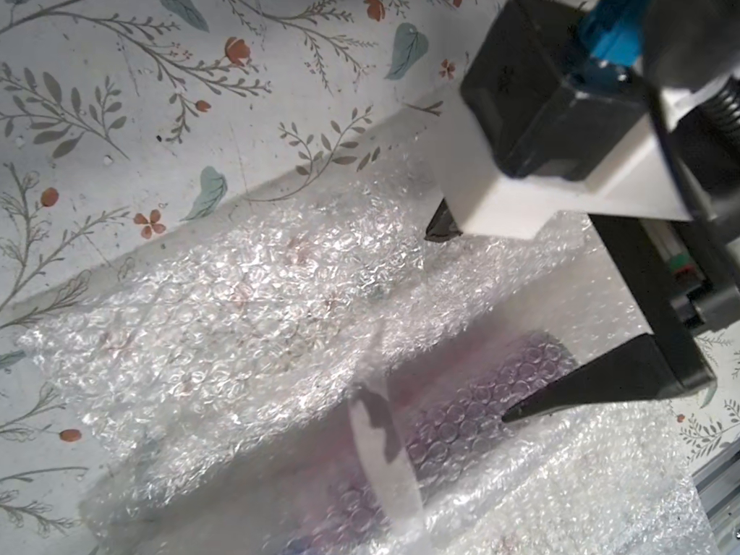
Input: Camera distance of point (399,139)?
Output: 0.279 m
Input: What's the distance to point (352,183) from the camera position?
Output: 0.271 m
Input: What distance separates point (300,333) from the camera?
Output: 0.263 m
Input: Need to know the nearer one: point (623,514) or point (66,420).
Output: point (66,420)
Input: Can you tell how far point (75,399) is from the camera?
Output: 0.233 m
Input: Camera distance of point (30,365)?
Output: 0.228 m
